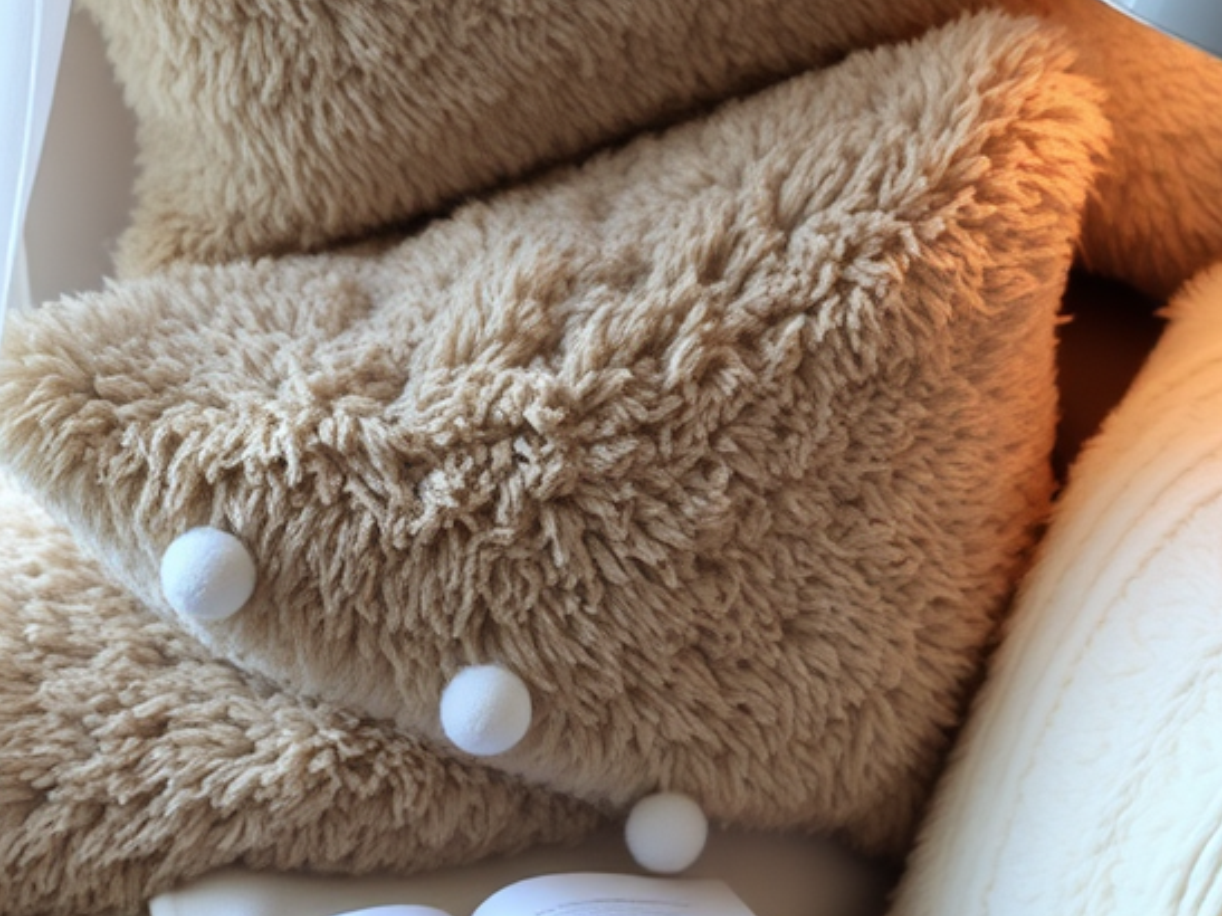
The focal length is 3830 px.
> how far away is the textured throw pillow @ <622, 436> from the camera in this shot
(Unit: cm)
Roughly 156.6 centimetres
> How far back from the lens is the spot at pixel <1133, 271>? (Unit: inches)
Roughly 71.2 inches
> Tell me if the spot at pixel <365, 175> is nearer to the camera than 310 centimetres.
Yes
